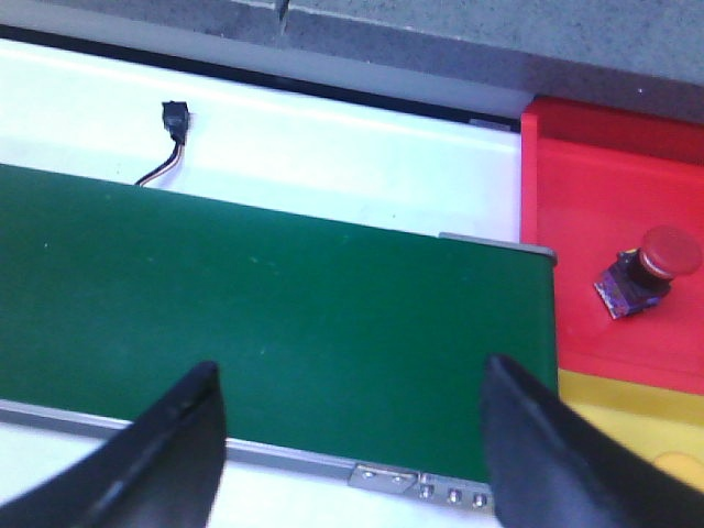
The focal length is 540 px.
Q1. fingers to the red tray seen at [609, 175] how far
A1. 44.2 cm.

Q2. fingers to the red button seen at [671, 253] how far
A2. 31.3 cm.

